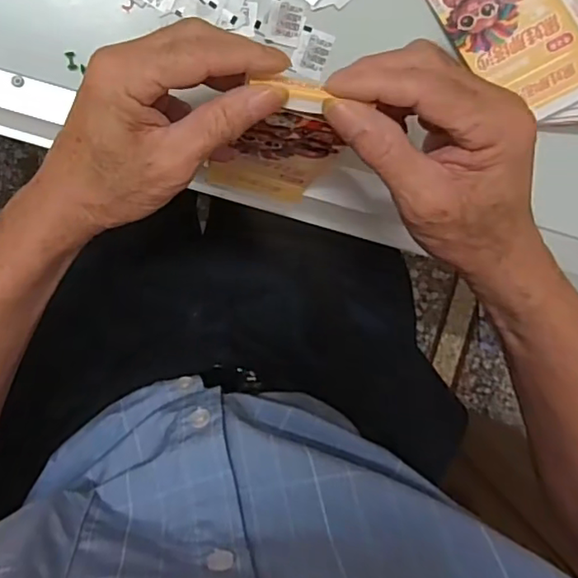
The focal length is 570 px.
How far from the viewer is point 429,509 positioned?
30.9 cm

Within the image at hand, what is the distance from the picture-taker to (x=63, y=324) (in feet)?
1.494

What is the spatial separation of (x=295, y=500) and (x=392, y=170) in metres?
0.165

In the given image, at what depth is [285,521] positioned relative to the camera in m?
0.309

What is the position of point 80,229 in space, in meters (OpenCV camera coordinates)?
(-0.105, -0.030, 0.276)

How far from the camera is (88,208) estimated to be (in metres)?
0.271

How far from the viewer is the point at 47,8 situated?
326 millimetres

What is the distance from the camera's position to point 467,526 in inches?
11.93

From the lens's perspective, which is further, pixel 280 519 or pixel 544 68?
pixel 544 68

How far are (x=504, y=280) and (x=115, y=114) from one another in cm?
20.8

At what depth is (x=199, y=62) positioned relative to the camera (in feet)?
0.804

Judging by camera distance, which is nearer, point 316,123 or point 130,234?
point 316,123

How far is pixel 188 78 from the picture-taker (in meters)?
0.247

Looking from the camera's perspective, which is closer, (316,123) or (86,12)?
(316,123)

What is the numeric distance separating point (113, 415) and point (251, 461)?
0.411 ft

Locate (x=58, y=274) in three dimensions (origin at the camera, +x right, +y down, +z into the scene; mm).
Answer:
(-125, -8, 301)

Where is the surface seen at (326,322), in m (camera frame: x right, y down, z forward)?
(0.026, 0.020, 0.500)

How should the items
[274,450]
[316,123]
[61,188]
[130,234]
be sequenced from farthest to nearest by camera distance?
1. [130,234]
2. [274,450]
3. [316,123]
4. [61,188]

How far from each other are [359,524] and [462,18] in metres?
0.302

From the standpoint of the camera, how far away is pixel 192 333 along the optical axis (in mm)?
493

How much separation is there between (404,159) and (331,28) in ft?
0.480

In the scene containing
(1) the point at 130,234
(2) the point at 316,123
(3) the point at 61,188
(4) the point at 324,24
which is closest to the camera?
(3) the point at 61,188

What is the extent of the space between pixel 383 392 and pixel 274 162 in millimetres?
255
